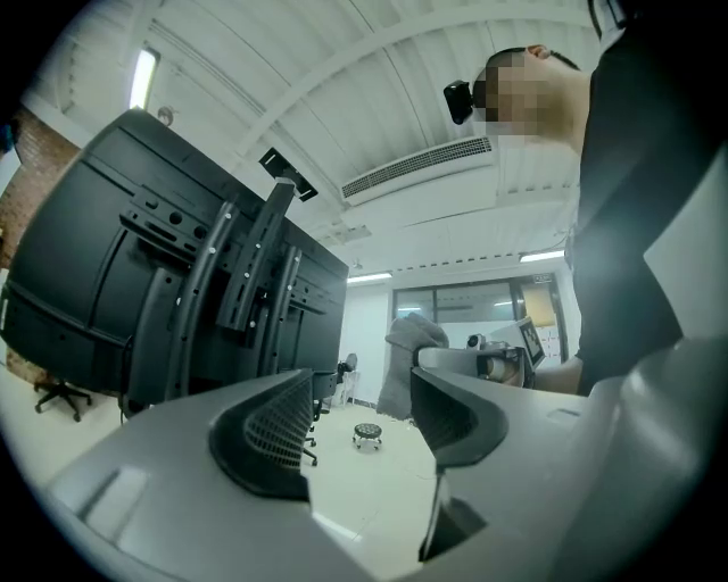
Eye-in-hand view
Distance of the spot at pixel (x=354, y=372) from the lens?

11.3 feet

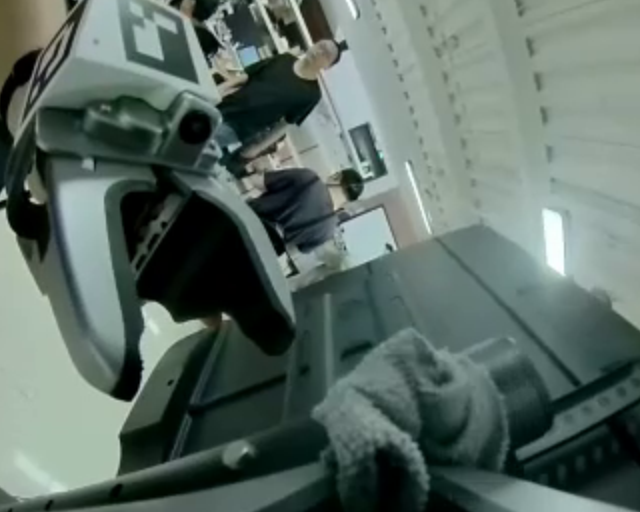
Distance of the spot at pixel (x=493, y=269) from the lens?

1.3 feet

